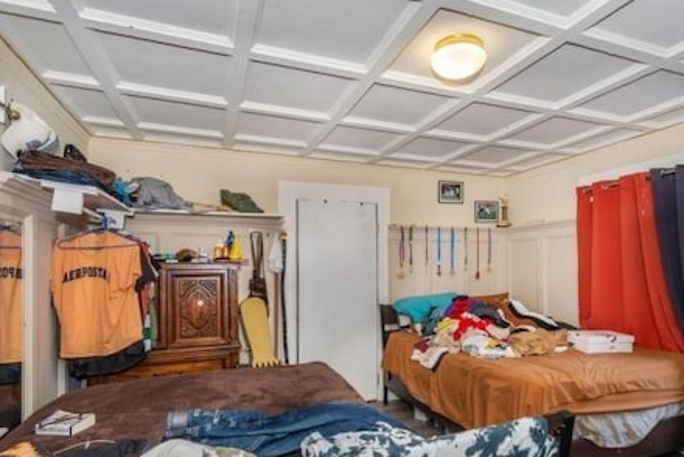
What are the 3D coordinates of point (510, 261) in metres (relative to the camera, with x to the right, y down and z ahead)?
(1.92, 0.38, 4.68)

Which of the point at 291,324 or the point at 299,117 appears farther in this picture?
the point at 291,324

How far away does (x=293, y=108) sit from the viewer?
2.99 meters

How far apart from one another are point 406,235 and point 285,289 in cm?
136

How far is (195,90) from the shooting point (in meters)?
2.78

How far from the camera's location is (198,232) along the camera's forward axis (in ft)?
12.7

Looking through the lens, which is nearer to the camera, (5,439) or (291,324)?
(5,439)

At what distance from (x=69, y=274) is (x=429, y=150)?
282 cm

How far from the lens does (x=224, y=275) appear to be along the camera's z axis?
11.1 feet

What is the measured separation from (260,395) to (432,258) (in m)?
2.94

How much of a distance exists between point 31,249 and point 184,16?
150 centimetres

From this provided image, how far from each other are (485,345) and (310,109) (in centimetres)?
202

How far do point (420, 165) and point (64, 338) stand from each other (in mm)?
3250

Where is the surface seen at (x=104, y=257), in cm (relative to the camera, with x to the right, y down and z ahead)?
(-145, 19, 285)

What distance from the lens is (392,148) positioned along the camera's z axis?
3.81 meters

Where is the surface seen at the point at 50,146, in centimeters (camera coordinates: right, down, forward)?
(-167, -46, 276)

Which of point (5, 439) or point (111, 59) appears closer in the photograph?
point (5, 439)

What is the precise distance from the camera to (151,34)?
7.04 ft

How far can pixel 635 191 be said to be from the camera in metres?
3.06

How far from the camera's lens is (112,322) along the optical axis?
9.27 feet

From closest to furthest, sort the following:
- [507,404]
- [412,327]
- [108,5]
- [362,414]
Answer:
[362,414], [108,5], [507,404], [412,327]

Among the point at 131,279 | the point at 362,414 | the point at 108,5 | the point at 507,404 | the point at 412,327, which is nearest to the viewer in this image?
the point at 362,414

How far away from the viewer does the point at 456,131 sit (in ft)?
10.9
